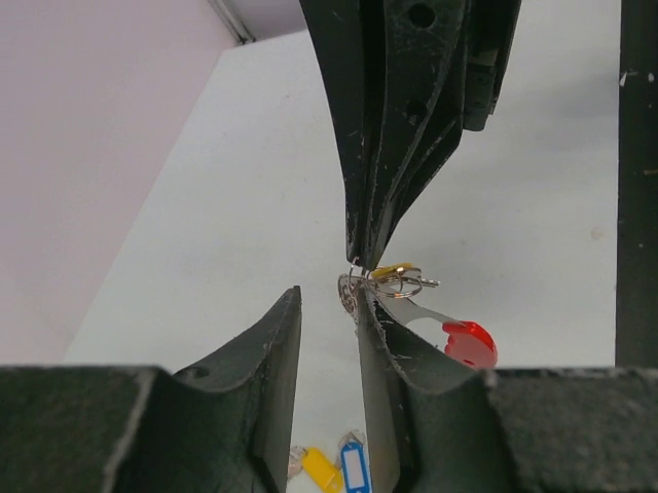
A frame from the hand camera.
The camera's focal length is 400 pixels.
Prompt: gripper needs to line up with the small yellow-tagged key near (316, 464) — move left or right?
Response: left

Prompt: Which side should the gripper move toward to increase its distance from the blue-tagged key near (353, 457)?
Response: left

